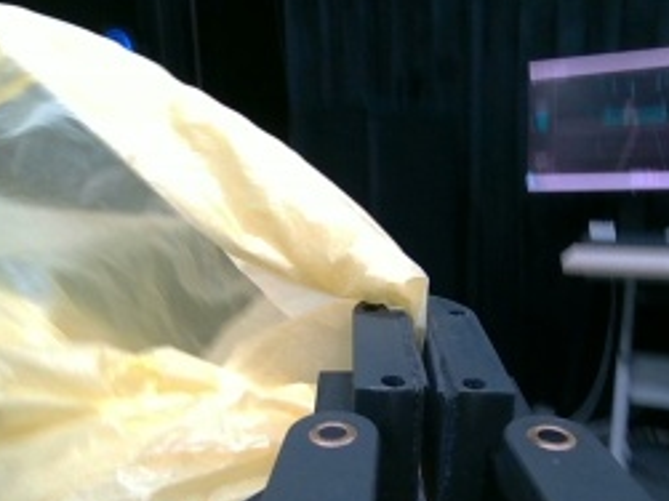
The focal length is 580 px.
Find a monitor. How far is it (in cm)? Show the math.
Pixel: (649, 118)
Edge pixels: (650, 49), (653, 187)
Apparent size = sqrt((653 - 650)**2 + (187 - 49)**2) = 138 px
Physical size ~ 36.7 cm
Depth = focal length * physical size / apparent size = 580 * 36.7 / 138 = 154.2 cm
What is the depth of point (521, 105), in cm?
194.8
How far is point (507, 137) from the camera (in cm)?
199.3
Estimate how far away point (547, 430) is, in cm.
7.6
